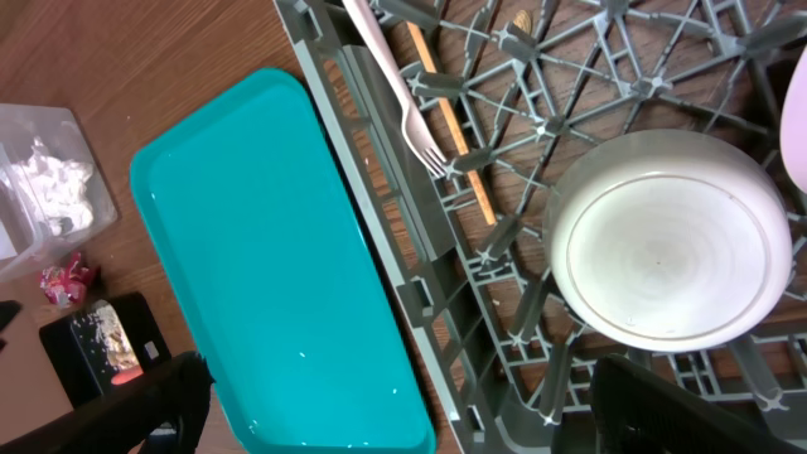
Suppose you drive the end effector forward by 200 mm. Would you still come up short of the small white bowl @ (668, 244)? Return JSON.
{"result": false}

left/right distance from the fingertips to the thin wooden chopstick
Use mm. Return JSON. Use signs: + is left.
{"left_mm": -10}

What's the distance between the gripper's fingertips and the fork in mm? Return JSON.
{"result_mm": 231}

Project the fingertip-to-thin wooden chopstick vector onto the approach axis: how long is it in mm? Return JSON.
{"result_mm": 236}

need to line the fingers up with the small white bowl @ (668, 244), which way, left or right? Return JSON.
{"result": "right"}

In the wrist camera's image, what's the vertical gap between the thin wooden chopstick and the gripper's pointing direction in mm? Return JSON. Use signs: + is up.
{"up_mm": 76}

